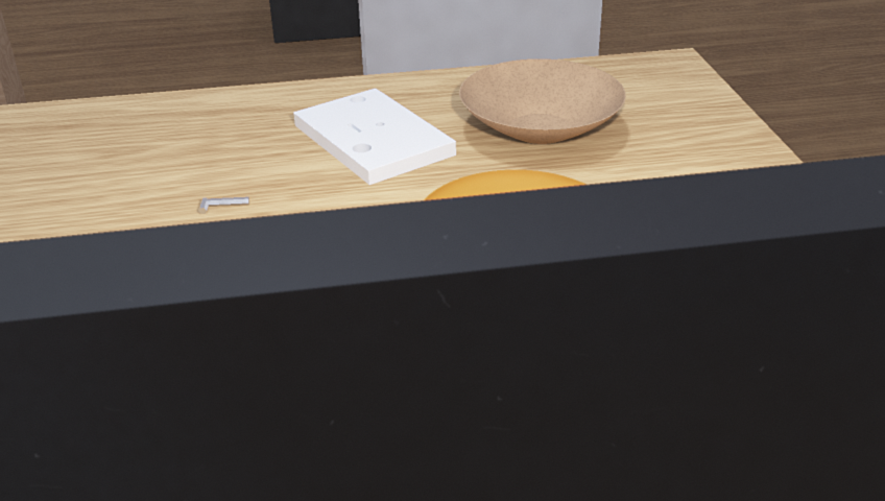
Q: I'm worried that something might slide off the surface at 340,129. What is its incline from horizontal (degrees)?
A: around 0 degrees
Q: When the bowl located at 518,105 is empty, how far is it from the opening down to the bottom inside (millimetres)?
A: around 44mm
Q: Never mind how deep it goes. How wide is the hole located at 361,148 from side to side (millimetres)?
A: around 21mm
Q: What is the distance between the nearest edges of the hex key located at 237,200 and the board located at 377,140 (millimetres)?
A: around 115mm
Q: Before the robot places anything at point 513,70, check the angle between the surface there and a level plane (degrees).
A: around 48 degrees
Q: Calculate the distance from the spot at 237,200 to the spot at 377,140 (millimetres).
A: around 170mm
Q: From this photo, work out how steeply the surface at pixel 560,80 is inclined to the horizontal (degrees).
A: around 40 degrees
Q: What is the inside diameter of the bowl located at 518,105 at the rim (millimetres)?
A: around 180mm
